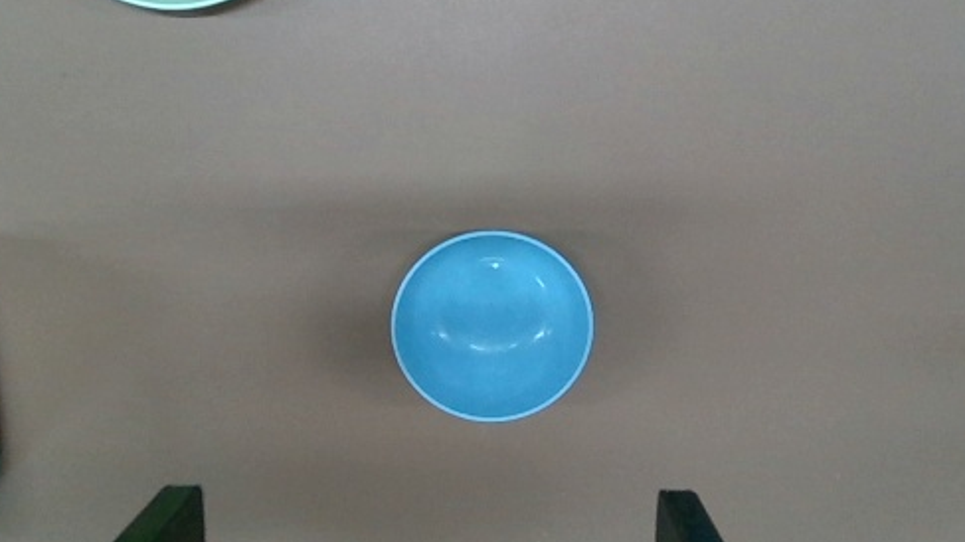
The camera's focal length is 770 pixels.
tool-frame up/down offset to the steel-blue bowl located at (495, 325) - down by 5.1 cm
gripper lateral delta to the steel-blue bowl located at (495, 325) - right by 1.9 cm
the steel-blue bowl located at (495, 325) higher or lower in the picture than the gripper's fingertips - higher
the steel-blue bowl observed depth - 55.5 cm
